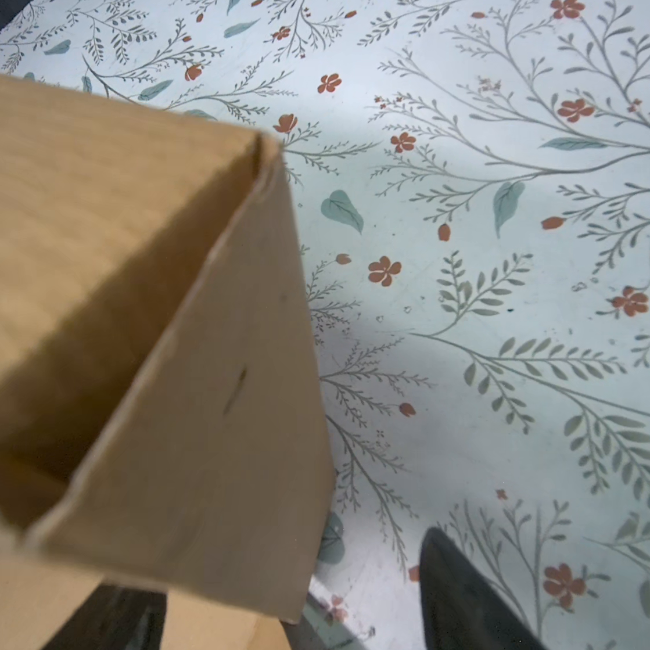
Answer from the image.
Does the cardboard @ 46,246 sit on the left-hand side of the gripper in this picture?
Yep.
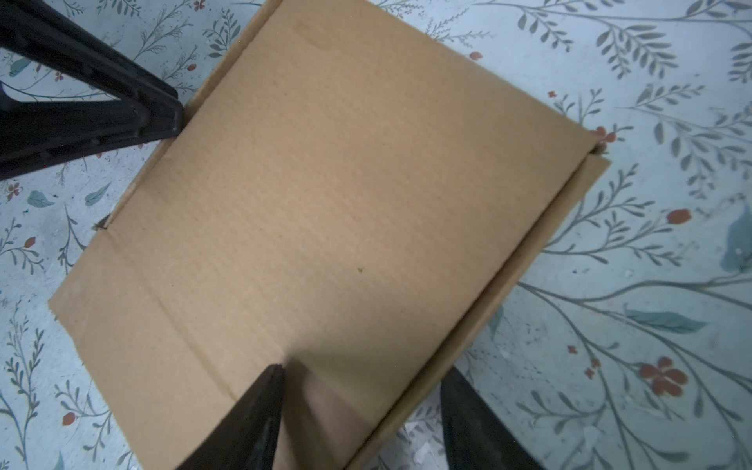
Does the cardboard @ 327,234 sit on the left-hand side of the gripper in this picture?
Yep.
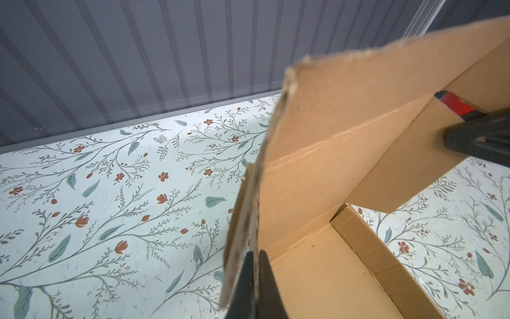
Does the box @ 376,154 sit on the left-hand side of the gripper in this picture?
Nope.
